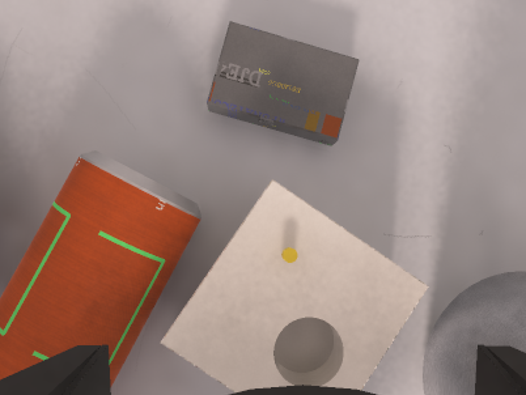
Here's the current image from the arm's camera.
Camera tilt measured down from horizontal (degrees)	86
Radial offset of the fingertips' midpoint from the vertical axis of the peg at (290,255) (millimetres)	23
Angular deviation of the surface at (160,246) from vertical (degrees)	42
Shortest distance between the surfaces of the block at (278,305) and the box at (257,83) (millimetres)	27
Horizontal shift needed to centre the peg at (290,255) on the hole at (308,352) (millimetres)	36
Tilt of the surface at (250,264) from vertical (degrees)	90
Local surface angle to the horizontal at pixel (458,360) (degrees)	90
